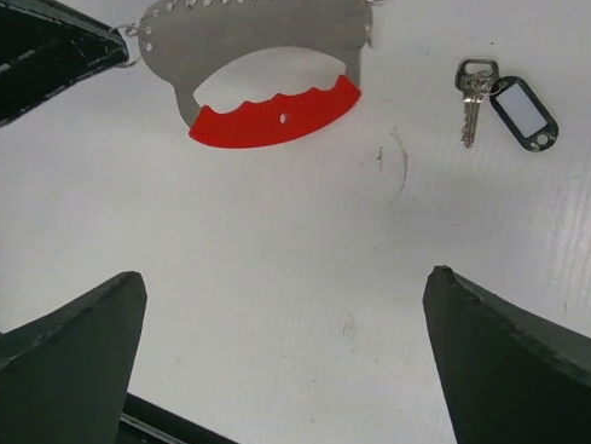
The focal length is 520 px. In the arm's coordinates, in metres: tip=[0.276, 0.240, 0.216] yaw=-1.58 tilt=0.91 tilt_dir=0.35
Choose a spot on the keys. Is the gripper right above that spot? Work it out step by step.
Keys: pixel (473, 102)
Where the gripper would land: (415, 228)
Offset right in the picture ≈ 0.034 m
Offset up in the picture ≈ 0.077 m
Picture right, in the arm's axes = (cos(yaw), sin(yaw)) = (cos(-1.58), sin(-1.58)) = (-0.009, -1.000)
Picture up, in the arm's axes = (-sin(yaw), cos(yaw)) = (1.000, -0.009)
Move = offset right × picture right + offset up × picture up = 0.034 × (-0.009, -1.000) + 0.077 × (1.000, -0.009) = (0.077, -0.035) m
Goal = tip + move = (0.276, 0.240) + (0.077, -0.035) = (0.353, 0.205) m
Length of the move = √(0.077² + (-0.035)²) = 0.085 m
Lined up (within 0.02 m)? 0.085 ≥ 0.02, so no
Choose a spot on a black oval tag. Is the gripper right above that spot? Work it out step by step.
Black oval tag: pixel (526, 114)
Where the gripper would land: (415, 228)
Offset right in the picture ≈ 0.063 m
Offset up in the picture ≈ 0.069 m
Picture right, in the arm's axes = (cos(yaw), sin(yaw)) = (cos(-1.58), sin(-1.58)) = (-0.009, -1.000)
Picture up, in the arm's axes = (-sin(yaw), cos(yaw)) = (1.000, -0.009)
Move = offset right × picture right + offset up × picture up = 0.063 × (-0.009, -1.000) + 0.069 × (1.000, -0.009) = (0.068, -0.064) m
Goal = tip + move = (0.276, 0.240) + (0.068, -0.064) = (0.344, 0.176) m
Length of the move = √(0.068² + (-0.064)²) = 0.093 m
Lined up (within 0.02 m)? 0.093 ≥ 0.02, so no
